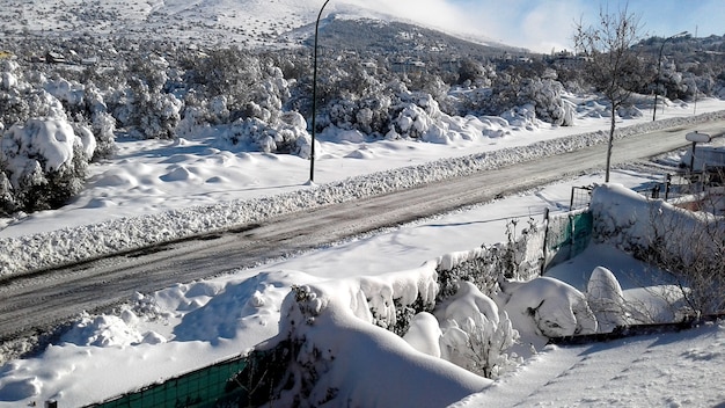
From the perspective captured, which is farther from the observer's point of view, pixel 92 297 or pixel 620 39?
pixel 620 39

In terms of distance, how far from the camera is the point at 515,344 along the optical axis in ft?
33.0

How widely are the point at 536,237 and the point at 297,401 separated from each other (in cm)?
793

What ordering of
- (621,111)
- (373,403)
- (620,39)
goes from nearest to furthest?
(373,403)
(620,39)
(621,111)

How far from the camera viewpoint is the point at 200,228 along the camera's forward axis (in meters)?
16.4

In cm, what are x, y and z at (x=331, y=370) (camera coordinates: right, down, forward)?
(-38, 205, 728)

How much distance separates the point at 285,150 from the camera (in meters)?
27.7

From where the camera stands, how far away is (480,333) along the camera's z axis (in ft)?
27.3

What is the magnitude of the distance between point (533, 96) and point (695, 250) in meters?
36.7

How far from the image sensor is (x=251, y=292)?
11164 mm

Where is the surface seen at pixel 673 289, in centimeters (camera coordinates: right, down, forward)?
(644, 176, 1223)

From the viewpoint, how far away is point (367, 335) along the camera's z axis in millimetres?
7113

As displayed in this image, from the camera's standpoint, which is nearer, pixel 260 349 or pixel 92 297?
pixel 260 349

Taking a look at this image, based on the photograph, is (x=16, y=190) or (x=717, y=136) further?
(x=717, y=136)

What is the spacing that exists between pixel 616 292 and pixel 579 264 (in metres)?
3.80

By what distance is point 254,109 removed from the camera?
31.4 metres

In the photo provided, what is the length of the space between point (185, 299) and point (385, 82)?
39422 millimetres

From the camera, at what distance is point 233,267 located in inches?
531

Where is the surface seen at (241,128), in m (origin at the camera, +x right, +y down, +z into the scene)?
(-5.84, -3.66, 28.50)

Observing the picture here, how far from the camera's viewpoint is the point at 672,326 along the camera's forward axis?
7.19 meters

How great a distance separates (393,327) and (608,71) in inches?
616

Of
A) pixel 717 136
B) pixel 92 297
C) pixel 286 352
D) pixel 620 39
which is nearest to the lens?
pixel 286 352

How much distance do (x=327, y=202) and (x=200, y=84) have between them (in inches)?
1116
